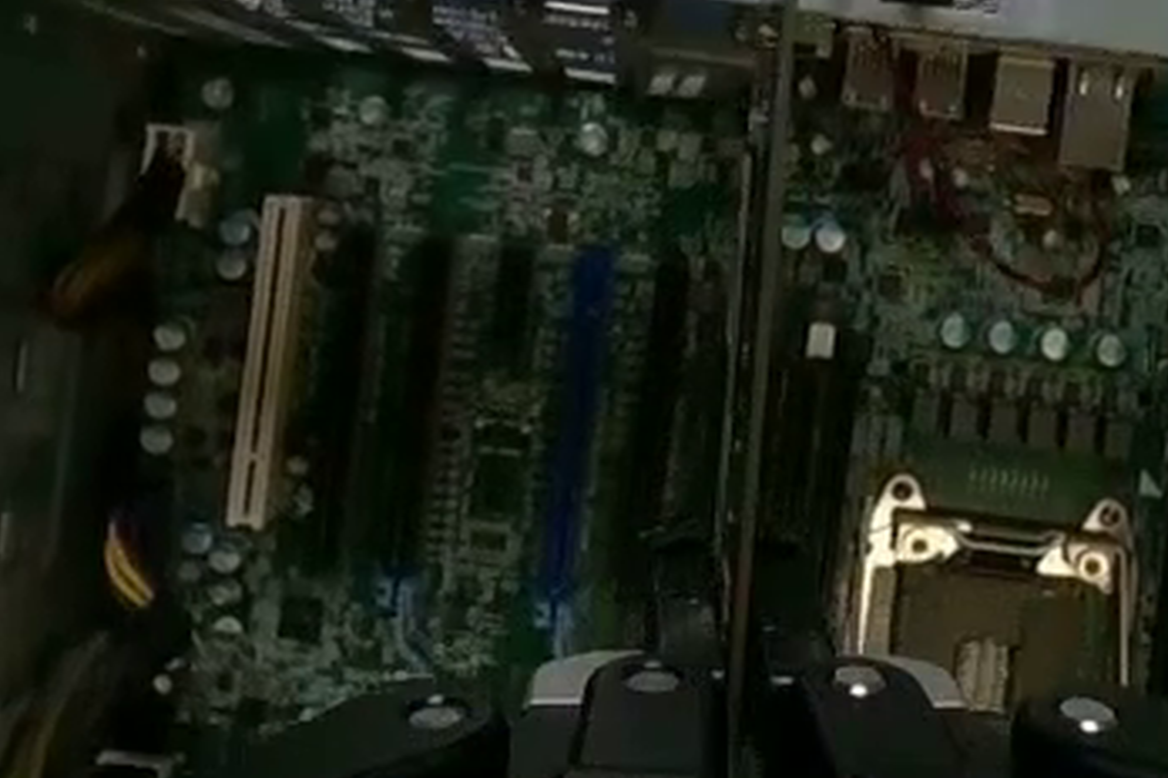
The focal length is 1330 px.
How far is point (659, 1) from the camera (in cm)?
22.1
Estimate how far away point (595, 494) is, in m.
0.352
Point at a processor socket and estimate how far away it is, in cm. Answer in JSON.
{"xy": [1011, 605], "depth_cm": 35.2}
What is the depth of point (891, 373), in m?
0.352
